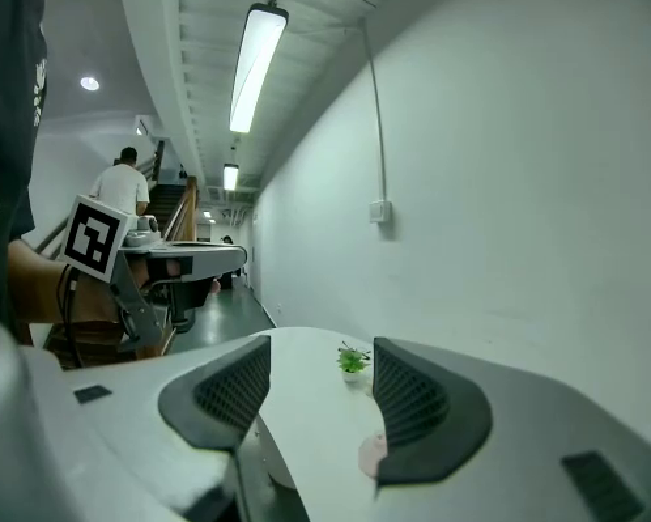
Distance of pixel (230, 225) from the lens, in mm? No need to be exact.
5020mm.
Would you say pixel (361, 327) sits under 400mm away from the camera? Return a boolean.
False
Report the depth value at pixel (273, 297). Report lengths in mm. No need to be exact.
2582mm.
Depth of pixel (259, 140) from the viewer, in mm? No need to be exact.
2245mm.
Could you tell me how far apart pixel (434, 144) and pixel (361, 327) really are, in mm? No need to be exact.
836mm.
Could you estimate how much farther pixel (370, 80) is from the camera than pixel (434, 144), in mm? No need to be exact.
198mm.
